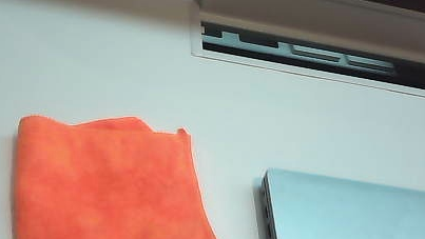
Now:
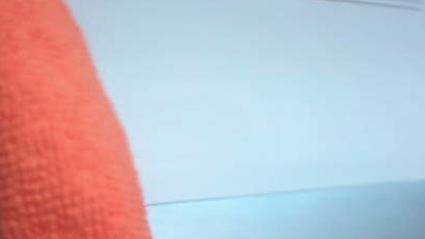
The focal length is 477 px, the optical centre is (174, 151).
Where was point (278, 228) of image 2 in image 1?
[361, 200]
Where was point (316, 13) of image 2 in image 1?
[400, 102]
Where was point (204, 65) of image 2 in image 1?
[315, 119]
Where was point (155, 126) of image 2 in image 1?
[282, 143]
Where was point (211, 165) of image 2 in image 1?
[317, 169]
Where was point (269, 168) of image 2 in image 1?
[359, 179]
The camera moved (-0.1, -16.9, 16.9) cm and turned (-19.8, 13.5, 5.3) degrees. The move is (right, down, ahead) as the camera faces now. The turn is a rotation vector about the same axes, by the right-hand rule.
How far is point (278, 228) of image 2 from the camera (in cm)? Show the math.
Match in image 1: (361, 200)
Lens distortion: small
Corrected for the turn = (361, 200) rotated by (19.8, -13.5, -5.3) degrees = (239, 22)
Shift in y = 22 - 228 = -206 px
Pixels from centre = 22 - 151 = -129 px
Depth = (focal length * move down - pixels from centre * move ahead) / shift = (477 * (-16.9) - (-129) * 16.9) / (-206) = (-8061.3 - (-2180.1)) / (-206) = -5881.2 / (-206) = 28.5 cm
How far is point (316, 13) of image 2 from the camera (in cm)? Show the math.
Match in image 1: (400, 102)
Lens distortion: small
Corrected for the turn = (400, 102) rotated by (19.8, -13.5, -5.3) degrees = (276, -84)
Shift in y = -84 - 13 = -97 px
Pixels from centre = -84 - 151 = -235 px
Depth = (focal length * move down - pixels from centre * move ahead) / shift = (477 * (-16.9) - (-235) * 16.9) / (-97) = (-8061.3 - (-3971.5)) / (-97) = -4089.8 / (-97) = 42.2 cm
